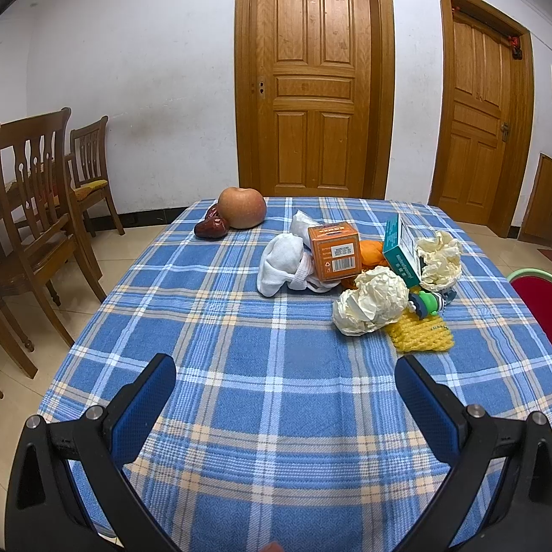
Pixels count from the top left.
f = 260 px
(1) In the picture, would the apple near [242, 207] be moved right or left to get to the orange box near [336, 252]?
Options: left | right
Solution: right
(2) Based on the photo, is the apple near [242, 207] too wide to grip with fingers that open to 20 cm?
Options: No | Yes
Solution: No
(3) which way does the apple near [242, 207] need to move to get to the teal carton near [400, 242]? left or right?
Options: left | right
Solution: right
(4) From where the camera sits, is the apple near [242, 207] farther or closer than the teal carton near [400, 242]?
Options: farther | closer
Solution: farther
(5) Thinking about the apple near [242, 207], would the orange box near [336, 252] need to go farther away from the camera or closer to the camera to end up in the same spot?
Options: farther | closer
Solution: farther
